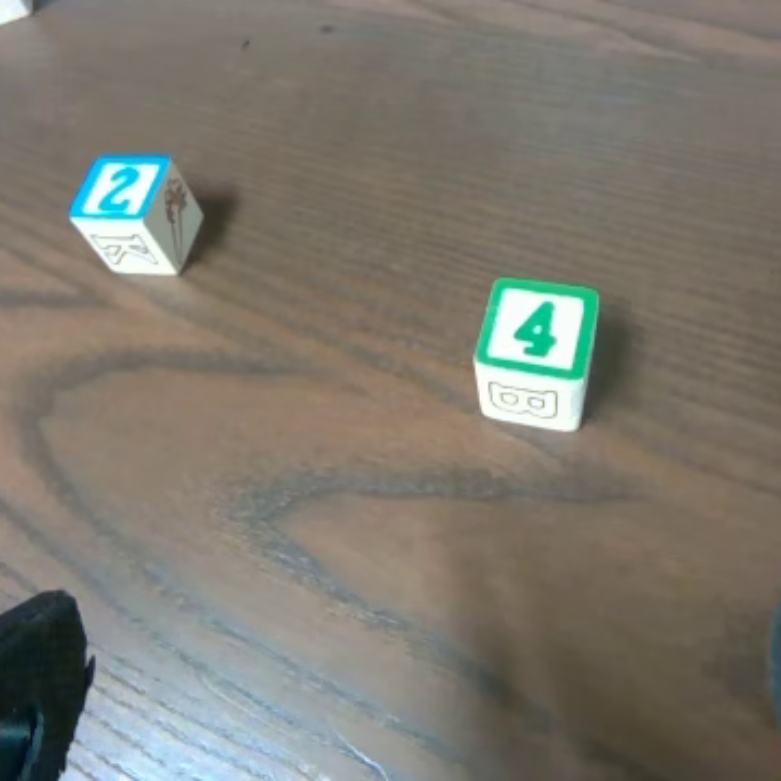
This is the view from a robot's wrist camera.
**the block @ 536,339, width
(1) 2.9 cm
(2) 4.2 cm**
(1) 2.9 cm

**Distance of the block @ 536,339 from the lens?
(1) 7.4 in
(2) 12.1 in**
(1) 7.4 in

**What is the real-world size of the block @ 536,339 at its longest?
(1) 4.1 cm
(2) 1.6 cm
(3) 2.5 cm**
(1) 4.1 cm

